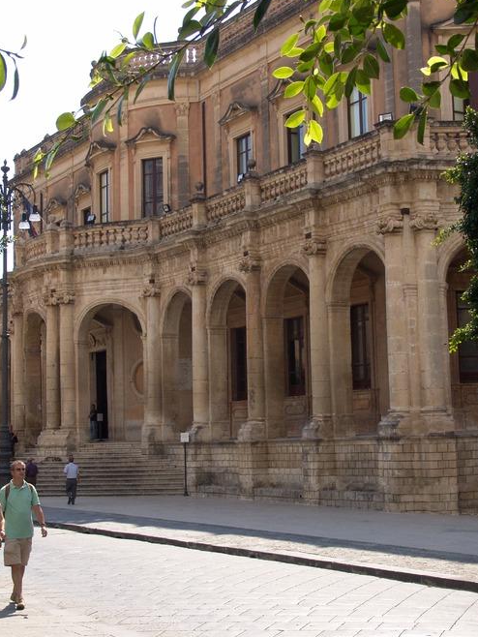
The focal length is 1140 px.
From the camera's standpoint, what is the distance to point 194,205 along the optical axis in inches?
1244

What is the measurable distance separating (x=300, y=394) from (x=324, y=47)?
26.1 meters

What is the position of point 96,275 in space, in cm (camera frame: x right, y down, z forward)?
(-435, -131, 3481)

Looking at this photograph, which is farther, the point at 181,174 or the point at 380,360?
the point at 181,174

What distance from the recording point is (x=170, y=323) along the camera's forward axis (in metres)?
33.9

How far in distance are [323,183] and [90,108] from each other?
822 inches

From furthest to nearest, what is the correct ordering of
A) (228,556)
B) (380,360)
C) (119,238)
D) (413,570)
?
(119,238), (380,360), (228,556), (413,570)

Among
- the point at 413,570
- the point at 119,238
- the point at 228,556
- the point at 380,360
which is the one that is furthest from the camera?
the point at 119,238

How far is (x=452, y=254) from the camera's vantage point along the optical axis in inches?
970

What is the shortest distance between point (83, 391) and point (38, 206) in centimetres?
1251

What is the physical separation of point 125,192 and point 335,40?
104 ft

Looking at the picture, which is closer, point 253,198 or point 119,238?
point 253,198

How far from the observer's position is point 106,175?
38460 millimetres

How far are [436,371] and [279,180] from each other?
7.16m

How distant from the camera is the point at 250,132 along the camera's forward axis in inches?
1312

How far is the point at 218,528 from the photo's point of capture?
20.6 meters

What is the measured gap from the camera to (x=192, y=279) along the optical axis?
3174 centimetres

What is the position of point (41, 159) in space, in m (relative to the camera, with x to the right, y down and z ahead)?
(-1.09, -0.88, 6.26)

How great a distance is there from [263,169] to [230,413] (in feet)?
23.6

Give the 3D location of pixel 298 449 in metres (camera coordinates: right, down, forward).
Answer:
(1.41, 3.11, 27.19)

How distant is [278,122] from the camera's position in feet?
105

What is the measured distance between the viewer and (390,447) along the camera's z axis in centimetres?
2367
